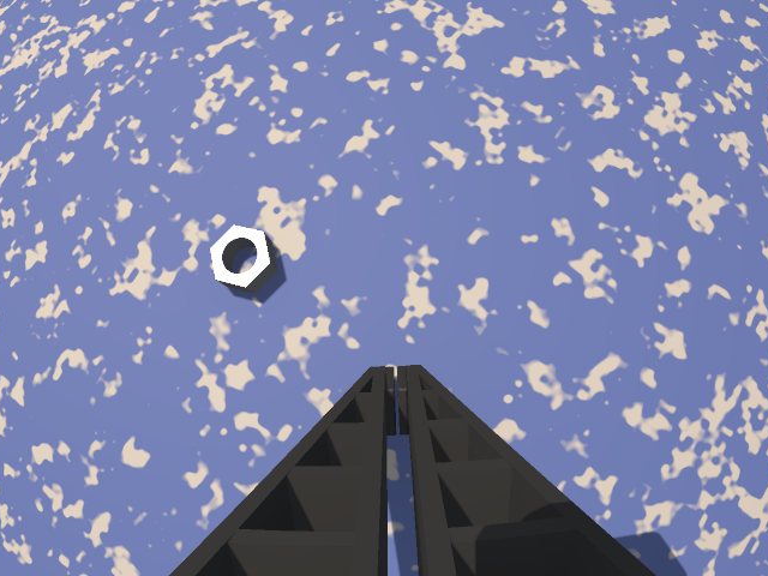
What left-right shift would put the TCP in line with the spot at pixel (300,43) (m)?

Left by 0.032 m.

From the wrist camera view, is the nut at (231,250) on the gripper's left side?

Yes.

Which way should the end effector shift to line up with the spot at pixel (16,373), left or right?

Left.

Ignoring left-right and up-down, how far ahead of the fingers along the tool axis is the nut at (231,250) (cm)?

1.7 cm.

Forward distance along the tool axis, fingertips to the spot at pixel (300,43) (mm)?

52 mm.

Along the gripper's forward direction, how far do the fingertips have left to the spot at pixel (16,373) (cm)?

1.0 cm.

